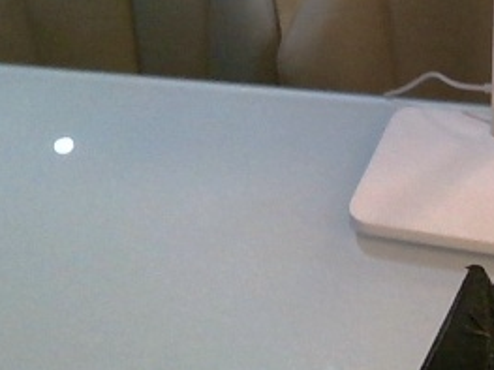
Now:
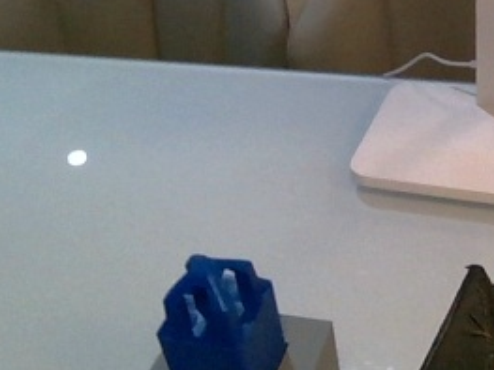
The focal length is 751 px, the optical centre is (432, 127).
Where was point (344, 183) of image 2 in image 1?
[342, 227]
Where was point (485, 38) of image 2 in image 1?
out of view
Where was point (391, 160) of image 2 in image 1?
[396, 203]
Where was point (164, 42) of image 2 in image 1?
[143, 48]
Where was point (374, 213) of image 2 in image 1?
[377, 264]
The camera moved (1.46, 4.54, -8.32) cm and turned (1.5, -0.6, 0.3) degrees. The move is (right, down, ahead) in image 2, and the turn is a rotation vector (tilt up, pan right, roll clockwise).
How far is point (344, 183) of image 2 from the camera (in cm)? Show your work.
In image 1: (342, 227)
Lens distortion: small
Corrected for the turn = (342, 227) rotated by (-1.5, 0.6, -0.3) degrees = (350, 247)
Shift in y = 247 - 183 = 64 px
Pixels from centre = 247 - 127 = 120 px
Depth = (focal length × move down - pixels from centre × move ahead) / shift = (751 × 4.54 - 120 × (-8.32)) / 64 = (3409.54 - (-998.4)) / 64 = 4407.94 / 64 = 68.9 cm
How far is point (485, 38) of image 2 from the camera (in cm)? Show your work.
In image 1: out of view, so can't triangulate
Depth by eye ≈ 69.1 cm
